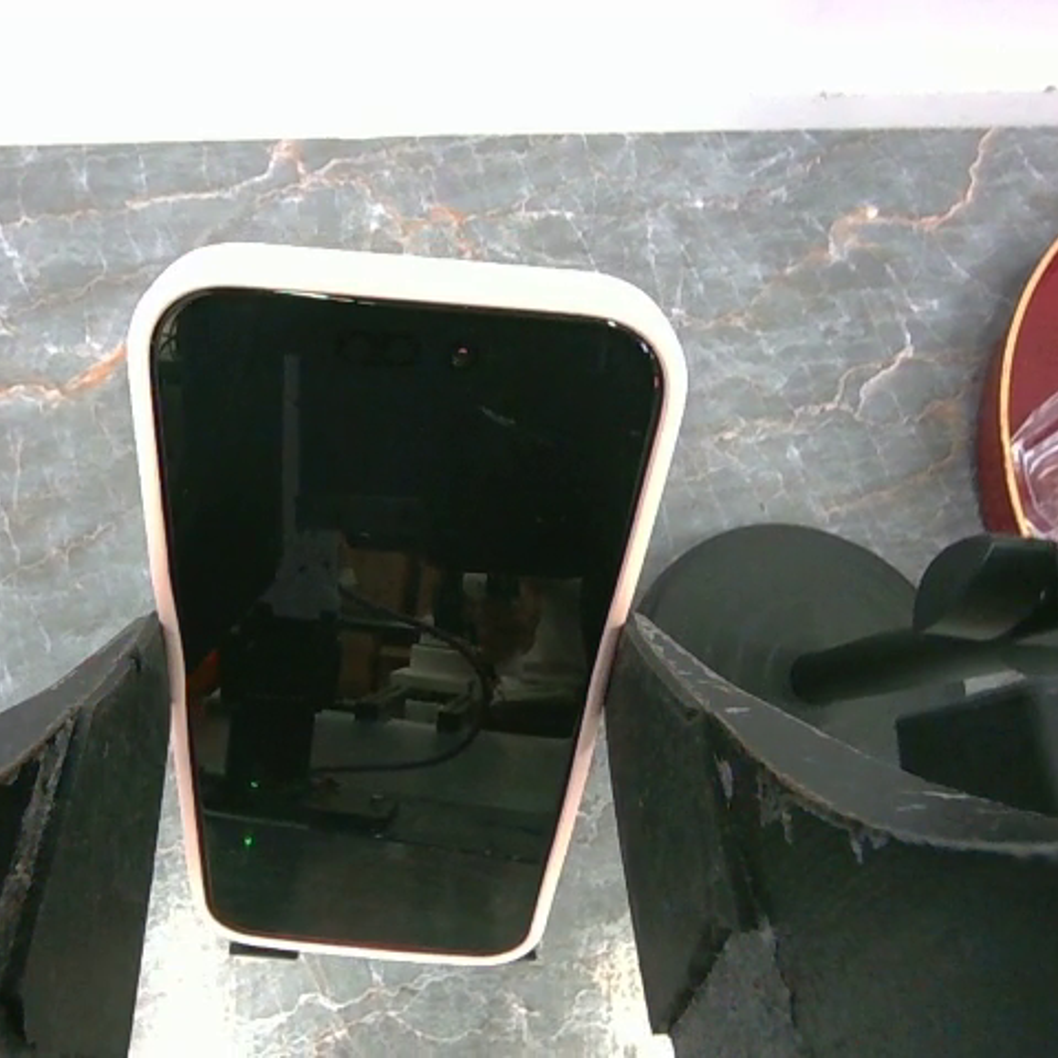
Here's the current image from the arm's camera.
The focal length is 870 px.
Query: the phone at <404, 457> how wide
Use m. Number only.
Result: 0.074
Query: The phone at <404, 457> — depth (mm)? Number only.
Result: 122
